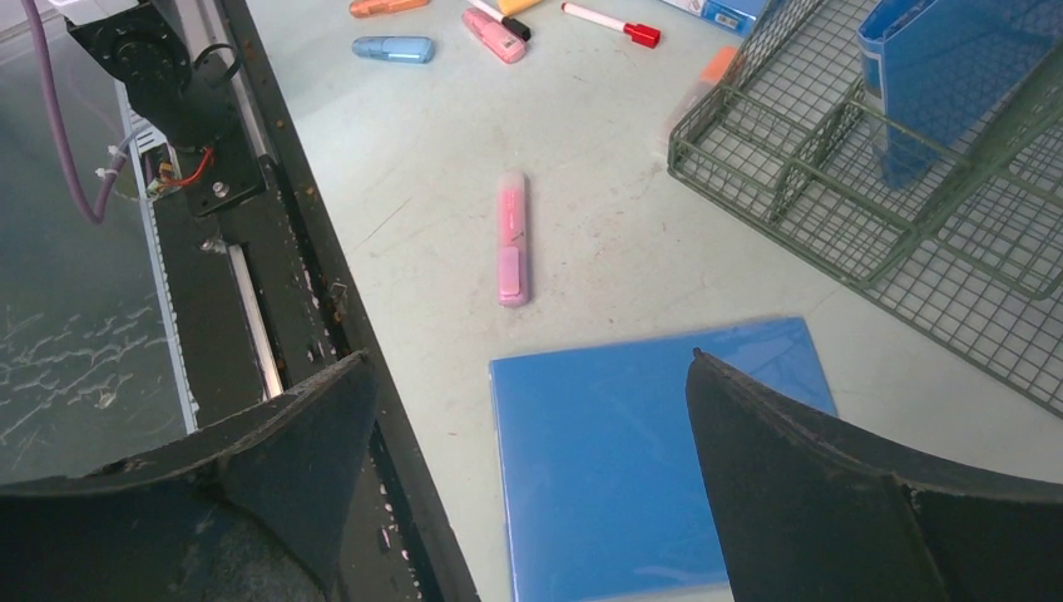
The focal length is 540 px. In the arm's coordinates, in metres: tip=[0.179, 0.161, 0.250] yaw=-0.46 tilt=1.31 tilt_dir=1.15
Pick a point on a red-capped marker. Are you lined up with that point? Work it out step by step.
Red-capped marker: pixel (643, 34)
Spot straight below the gripper: (579, 464)
Gap right in the image ≈ 0.073 m
Gap up in the image ≈ 0.379 m
Image right, in the arm's axes = (cos(yaw), sin(yaw)) = (cos(-0.46), sin(-0.46)) = (0.896, -0.444)
Image up, in the arm's axes = (-sin(yaw), cos(yaw)) = (0.444, 0.896)
Move = gap right × image right + gap up × image up = 0.073 × (0.896, -0.444) + 0.379 × (0.444, 0.896) = (0.234, 0.307) m
Goal = tip + move = (0.179, 0.161) + (0.234, 0.307) = (0.413, 0.468) m
Length of the move = √(0.234² + 0.307²) = 0.386 m
Lined up (within 0.02 m)? 0.386 ≥ 0.02, so no
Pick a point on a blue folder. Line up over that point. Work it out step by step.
Blue folder: pixel (607, 501)
Spot straight below the gripper: (579, 464)
Gap right in the image ≈ 0.017 m
Gap up in the image ≈ -0.023 m
Image right, in the arm's axes = (cos(yaw), sin(yaw)) = (cos(-0.46), sin(-0.46)) = (0.896, -0.444)
Image up, in the arm's axes = (-sin(yaw), cos(yaw)) = (0.444, 0.896)
Move = gap right × image right + gap up × image up = 0.017 × (0.896, -0.444) + (-0.023) × (0.444, 0.896) = (0.005, -0.028) m
Goal = tip + move = (0.179, 0.161) + (0.005, -0.028) = (0.184, 0.133) m
Length of the move = √(0.005² + (-0.028)²) = 0.028 m
Lined up before the move (within 0.02 m)? 0.028 ≥ 0.02, so no
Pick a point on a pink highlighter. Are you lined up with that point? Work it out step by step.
Pink highlighter: pixel (510, 184)
Spot straight below the gripper: (579, 464)
Gap right in the image ≈ -0.050 m
Gap up in the image ≈ 0.226 m
Image right, in the arm's axes = (cos(yaw), sin(yaw)) = (cos(-0.46), sin(-0.46)) = (0.896, -0.444)
Image up, in the arm's axes = (-sin(yaw), cos(yaw)) = (0.444, 0.896)
Move = gap right × image right + gap up × image up = -0.050 × (0.896, -0.444) + 0.226 × (0.444, 0.896) = (0.056, 0.225) m
Goal = tip + move = (0.179, 0.161) + (0.056, 0.225) = (0.235, 0.386) m
Length of the move = √(0.056² + 0.225²) = 0.232 m
Lined up (within 0.02 m)? 0.232 ≥ 0.02, so no
